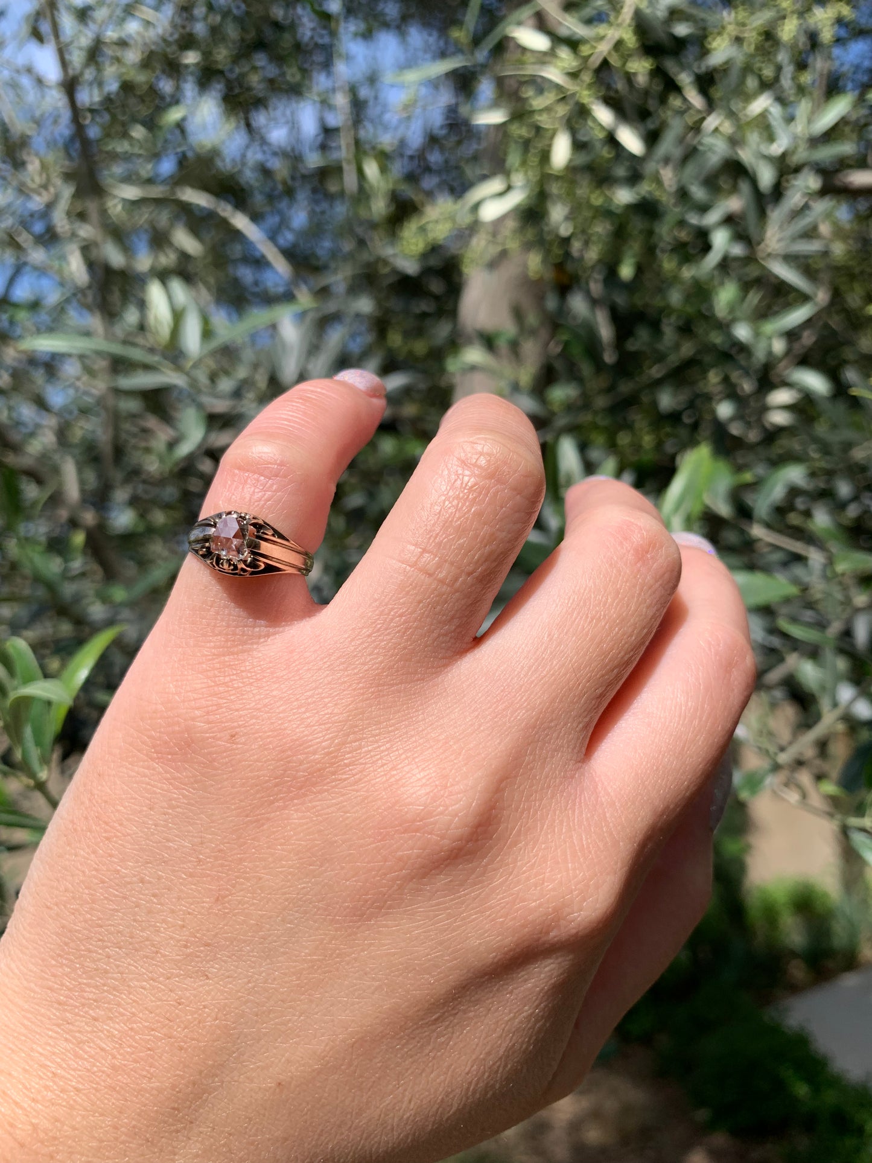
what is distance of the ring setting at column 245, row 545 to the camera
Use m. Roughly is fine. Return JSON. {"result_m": 0.17}
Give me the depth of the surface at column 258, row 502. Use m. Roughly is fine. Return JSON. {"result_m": 0.17}
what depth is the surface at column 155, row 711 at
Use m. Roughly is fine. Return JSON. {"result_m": 0.17}
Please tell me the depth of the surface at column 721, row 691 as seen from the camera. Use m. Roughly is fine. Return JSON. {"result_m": 0.19}
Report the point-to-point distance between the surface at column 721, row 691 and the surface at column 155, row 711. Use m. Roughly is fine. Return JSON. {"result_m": 0.10}
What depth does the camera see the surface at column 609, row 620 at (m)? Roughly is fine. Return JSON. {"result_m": 0.18}
